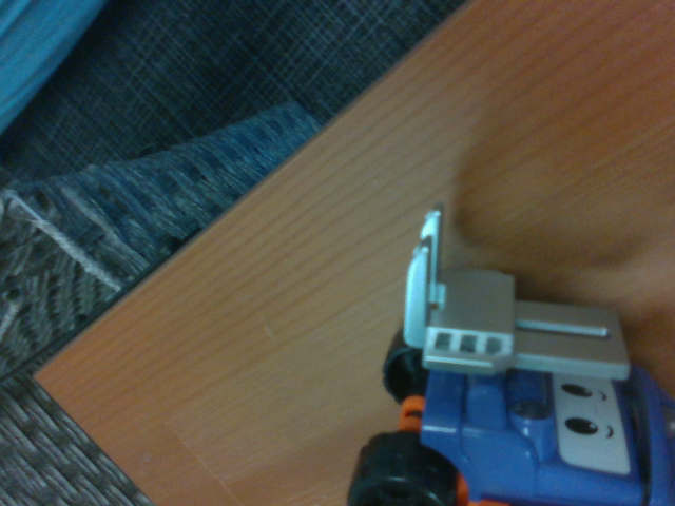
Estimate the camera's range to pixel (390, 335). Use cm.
17.0 cm.
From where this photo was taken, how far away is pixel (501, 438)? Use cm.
11.4 cm.
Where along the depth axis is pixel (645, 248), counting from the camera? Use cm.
14.2 cm.
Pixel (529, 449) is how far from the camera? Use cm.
11.3 cm.
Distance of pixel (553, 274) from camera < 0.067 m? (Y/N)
N.
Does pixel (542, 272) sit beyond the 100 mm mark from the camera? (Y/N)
Y.
